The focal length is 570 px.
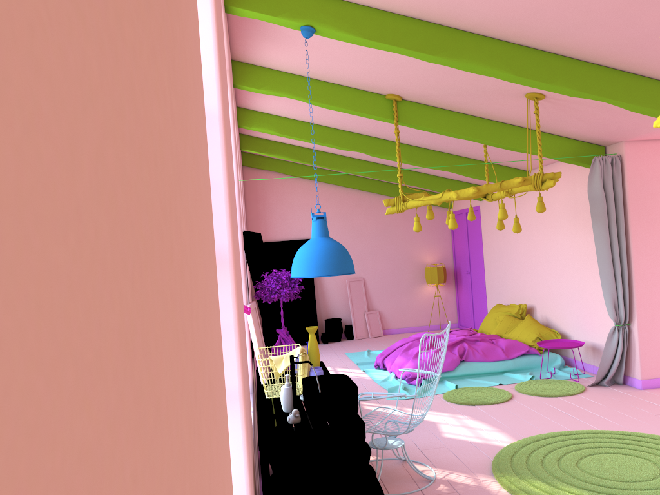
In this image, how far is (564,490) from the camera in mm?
4097

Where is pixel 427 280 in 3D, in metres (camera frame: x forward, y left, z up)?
(12.32, -2.09, -0.56)

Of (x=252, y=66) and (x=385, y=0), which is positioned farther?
(x=252, y=66)

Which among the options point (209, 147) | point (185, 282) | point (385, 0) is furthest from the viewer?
point (385, 0)

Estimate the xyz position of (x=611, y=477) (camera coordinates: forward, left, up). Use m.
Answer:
(4.25, -2.10, -1.66)

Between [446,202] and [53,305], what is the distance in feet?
22.4

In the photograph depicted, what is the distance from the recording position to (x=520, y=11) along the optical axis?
13.9ft

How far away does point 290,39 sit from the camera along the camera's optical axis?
5558 mm

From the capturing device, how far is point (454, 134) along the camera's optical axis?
679cm

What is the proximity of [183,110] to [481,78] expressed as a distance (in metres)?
5.41

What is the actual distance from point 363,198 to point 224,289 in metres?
10.2

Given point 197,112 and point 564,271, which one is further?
point 564,271

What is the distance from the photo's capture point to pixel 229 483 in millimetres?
1083

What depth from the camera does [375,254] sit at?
1245cm

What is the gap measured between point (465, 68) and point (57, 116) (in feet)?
16.3

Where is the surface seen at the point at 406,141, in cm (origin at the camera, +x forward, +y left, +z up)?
(861, -115, 170)

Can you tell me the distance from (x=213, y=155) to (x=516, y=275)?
27.0 feet

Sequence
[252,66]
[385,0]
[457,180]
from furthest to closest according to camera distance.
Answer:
[457,180] > [252,66] > [385,0]

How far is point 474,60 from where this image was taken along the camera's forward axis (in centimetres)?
471

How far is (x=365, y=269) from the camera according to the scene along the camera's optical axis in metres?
12.4

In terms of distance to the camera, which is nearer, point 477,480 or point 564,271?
point 477,480

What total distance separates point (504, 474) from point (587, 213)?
4.33 meters

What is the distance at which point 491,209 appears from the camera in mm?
10518
